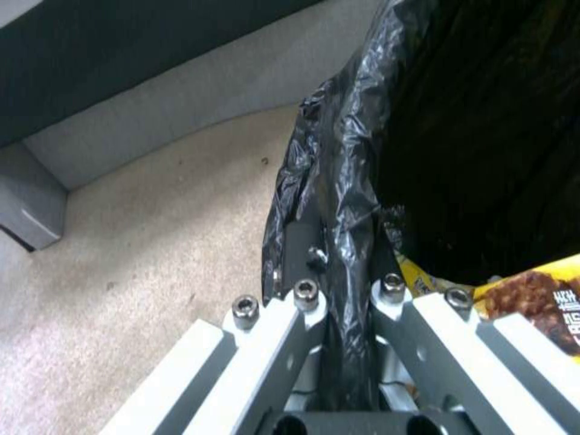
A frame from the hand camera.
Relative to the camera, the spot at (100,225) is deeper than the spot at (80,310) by 9 centimeters.
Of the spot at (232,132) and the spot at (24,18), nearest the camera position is the spot at (24,18).
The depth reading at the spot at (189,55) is 47 centimeters.
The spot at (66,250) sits 54 centimeters from the camera.
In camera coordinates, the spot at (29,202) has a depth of 51 centimeters.
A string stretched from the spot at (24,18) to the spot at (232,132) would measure 35 centimeters.
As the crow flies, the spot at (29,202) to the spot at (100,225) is 11 centimeters.
